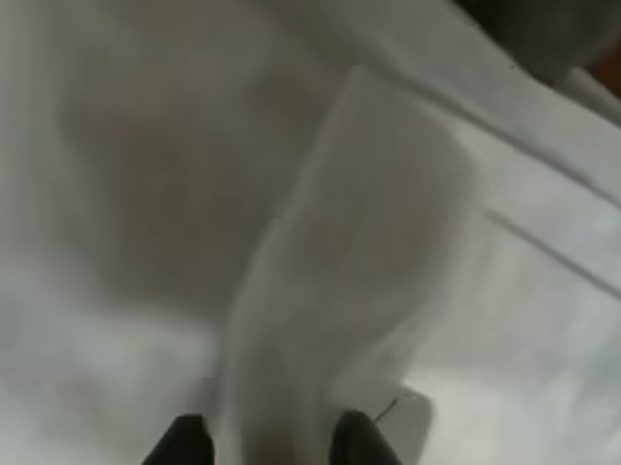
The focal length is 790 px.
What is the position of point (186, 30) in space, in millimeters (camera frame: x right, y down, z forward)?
(-22, -36, 137)

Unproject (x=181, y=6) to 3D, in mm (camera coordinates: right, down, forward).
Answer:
(-23, -40, 137)

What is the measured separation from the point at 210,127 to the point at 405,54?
36mm

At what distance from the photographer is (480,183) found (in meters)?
0.130

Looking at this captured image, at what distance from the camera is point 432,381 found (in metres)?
0.134

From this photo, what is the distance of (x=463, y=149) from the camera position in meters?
0.130

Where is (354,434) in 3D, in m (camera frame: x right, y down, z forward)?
(0.005, 0.023, 0.092)

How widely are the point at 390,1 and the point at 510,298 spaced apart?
0.053m

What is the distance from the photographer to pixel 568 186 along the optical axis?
0.129 meters

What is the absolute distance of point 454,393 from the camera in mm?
134

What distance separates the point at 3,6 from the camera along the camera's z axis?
138 millimetres

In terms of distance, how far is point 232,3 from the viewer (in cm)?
13.6

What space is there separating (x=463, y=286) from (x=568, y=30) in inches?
1.76

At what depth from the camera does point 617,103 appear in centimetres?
12.8

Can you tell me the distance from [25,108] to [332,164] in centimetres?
5.8

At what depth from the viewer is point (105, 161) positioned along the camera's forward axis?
0.141m

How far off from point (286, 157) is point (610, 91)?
2.12 inches

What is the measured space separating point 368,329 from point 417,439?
0.021m
